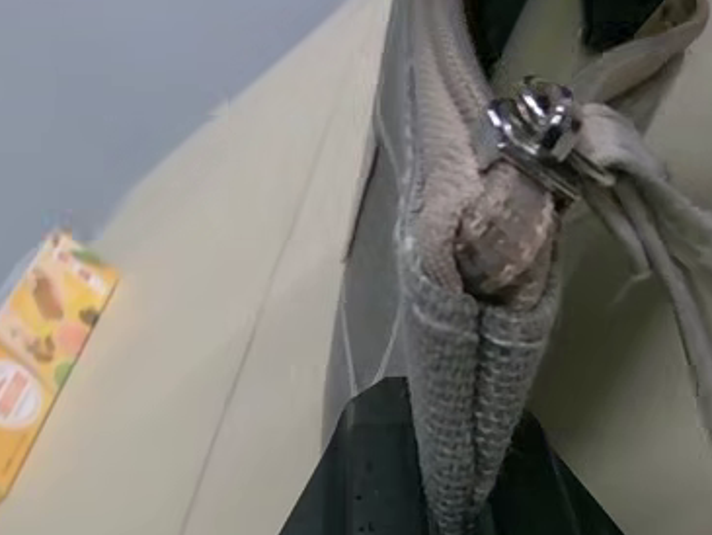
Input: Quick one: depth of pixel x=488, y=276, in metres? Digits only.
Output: 0.063
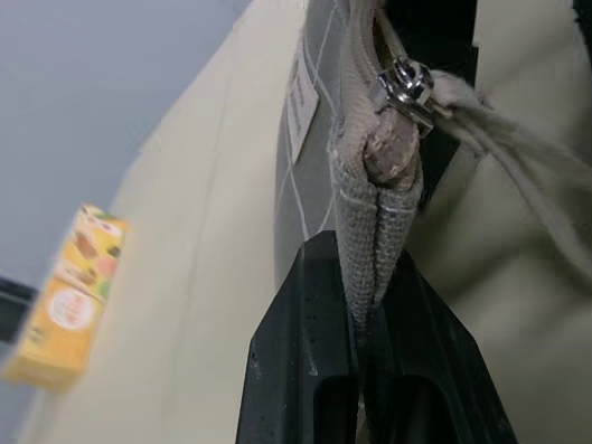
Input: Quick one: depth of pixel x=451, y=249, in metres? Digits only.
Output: 0.135
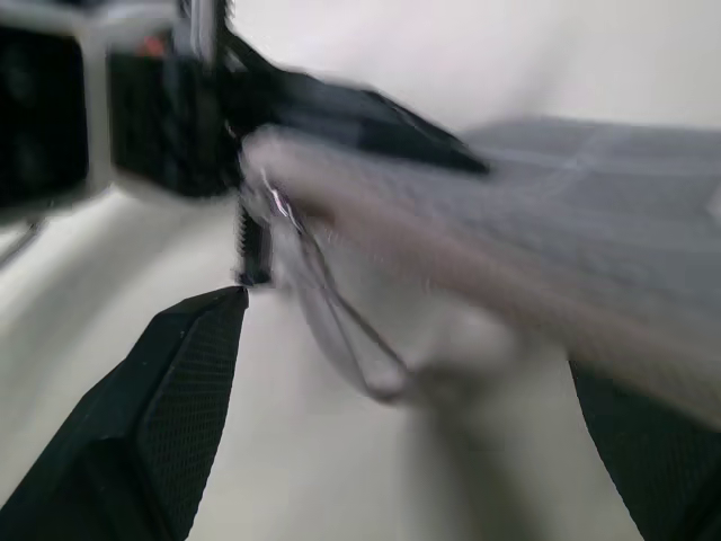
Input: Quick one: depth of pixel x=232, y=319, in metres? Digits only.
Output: 0.091
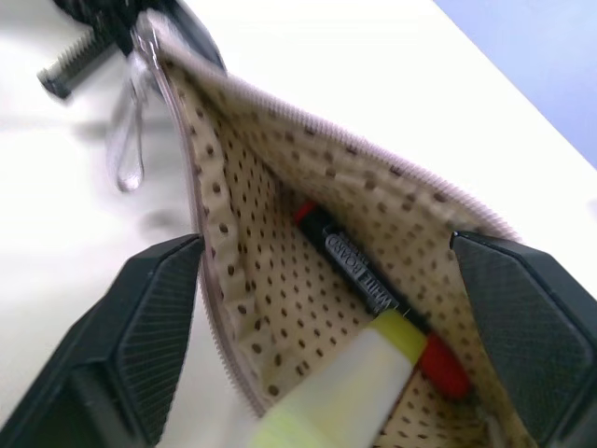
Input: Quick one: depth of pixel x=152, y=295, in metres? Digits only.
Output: 0.068
